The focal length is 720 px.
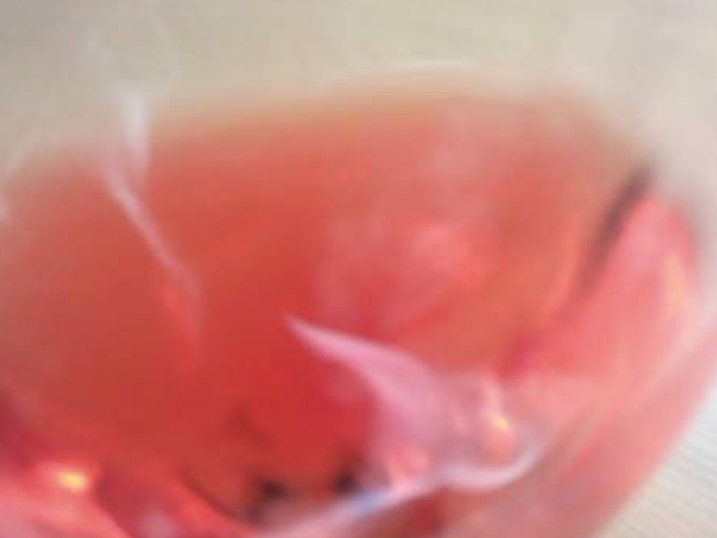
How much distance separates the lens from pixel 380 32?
0.413m

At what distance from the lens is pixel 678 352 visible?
0.244 meters

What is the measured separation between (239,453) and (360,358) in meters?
0.055

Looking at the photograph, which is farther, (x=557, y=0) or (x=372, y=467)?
(x=557, y=0)

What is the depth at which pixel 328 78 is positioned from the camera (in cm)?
39.7

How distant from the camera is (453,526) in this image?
0.223 metres

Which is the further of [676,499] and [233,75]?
[233,75]

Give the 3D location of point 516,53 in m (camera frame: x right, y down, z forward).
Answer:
(0.082, -0.113, 0.372)

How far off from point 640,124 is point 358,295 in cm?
14.9

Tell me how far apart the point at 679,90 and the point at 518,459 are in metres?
0.196

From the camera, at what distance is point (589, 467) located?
0.226 metres

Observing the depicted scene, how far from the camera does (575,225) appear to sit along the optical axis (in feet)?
0.950

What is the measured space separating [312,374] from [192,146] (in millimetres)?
169

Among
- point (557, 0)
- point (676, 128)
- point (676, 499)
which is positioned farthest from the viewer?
point (557, 0)

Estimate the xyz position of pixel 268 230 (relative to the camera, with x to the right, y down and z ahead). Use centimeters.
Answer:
(-4.1, -1.8, 33.3)

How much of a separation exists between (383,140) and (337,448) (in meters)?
0.165

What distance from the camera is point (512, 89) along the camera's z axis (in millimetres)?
354

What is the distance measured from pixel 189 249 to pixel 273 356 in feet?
0.271

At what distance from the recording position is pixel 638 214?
28.5cm

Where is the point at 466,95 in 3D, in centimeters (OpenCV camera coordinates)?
(5.4, -8.7, 36.0)

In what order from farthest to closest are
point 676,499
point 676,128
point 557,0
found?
point 557,0 > point 676,128 > point 676,499

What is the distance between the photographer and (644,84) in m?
0.333

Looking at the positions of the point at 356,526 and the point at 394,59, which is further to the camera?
the point at 394,59
